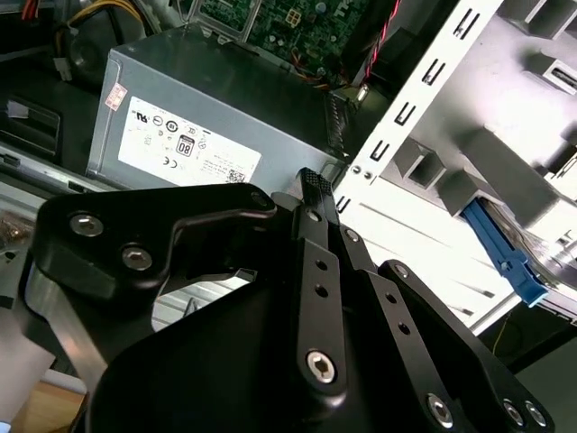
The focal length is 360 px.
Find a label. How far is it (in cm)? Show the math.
Position in the image: (163, 144)
Edge pixels: (124, 127), (248, 181)
Span in the image = √((248 - 124)² + (181 - 127)²) = 135 px
Physical span ≈ 7.7 cm
Depth = focal length · physical span / span in the image = 360 · 7.7 / 135 = 20.5 cm
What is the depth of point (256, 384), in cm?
6.5
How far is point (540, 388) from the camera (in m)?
1.690
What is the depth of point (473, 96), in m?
0.330
